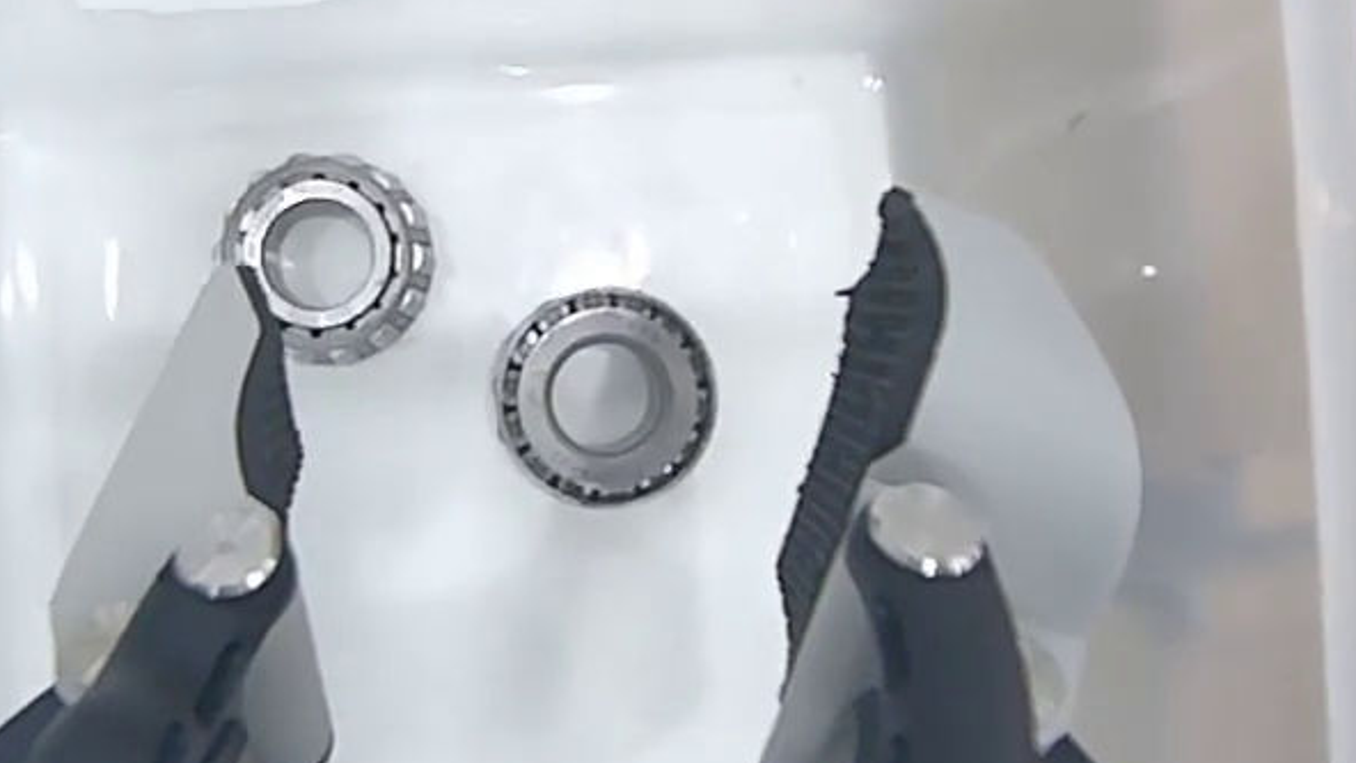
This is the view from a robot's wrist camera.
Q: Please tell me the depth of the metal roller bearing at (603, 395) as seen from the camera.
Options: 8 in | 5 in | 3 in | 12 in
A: 8 in
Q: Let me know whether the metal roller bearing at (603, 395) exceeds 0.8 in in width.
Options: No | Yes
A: Yes
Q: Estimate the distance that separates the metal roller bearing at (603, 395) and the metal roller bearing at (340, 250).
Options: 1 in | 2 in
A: 2 in
